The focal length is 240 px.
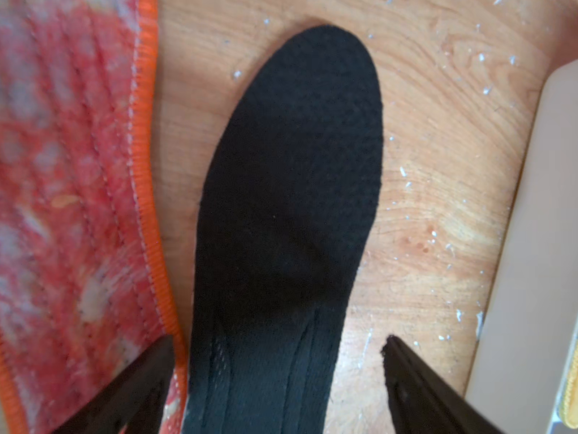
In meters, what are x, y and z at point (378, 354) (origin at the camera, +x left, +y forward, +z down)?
(-0.049, 0.141, 0.072)

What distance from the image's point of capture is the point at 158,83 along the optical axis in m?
0.083

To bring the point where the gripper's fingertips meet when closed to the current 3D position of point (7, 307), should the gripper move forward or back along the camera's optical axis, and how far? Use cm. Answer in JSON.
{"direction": "back", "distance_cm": 2.5}

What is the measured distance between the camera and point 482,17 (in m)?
0.139

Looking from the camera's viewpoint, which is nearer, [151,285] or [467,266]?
[151,285]

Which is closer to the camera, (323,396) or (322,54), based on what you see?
(322,54)

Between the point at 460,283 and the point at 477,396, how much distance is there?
0.231ft

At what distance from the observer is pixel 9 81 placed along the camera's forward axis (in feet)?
0.215

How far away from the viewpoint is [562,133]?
150mm

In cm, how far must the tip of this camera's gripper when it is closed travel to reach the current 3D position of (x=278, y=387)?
2.7

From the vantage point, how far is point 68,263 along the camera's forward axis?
0.076 m

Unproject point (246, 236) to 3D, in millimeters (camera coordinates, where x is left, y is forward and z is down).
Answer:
(17, 98, 7)

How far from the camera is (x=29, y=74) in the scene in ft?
0.220

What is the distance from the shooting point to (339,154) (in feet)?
0.360

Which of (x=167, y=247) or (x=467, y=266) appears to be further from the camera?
(x=467, y=266)

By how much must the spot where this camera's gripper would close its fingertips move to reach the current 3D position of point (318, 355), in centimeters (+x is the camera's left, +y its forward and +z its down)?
(-1.9, 2.1, 1.3)

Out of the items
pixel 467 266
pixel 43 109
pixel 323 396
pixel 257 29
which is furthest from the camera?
pixel 467 266

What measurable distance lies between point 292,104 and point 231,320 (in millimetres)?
87

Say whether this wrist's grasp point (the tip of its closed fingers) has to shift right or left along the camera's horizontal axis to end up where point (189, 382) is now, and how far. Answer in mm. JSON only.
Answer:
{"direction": "left", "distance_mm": 33}

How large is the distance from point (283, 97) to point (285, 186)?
0.112ft

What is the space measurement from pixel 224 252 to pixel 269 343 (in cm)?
4.1

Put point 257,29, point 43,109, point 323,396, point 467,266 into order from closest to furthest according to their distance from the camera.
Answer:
1. point 43,109
2. point 257,29
3. point 323,396
4. point 467,266

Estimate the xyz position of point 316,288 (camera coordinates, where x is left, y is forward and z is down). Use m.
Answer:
(-0.012, 0.112, 0.030)

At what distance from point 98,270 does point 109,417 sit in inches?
1.62

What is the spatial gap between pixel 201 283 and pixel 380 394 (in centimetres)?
12.3

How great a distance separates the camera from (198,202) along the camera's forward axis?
0.308 feet

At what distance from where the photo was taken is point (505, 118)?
15.7 centimetres
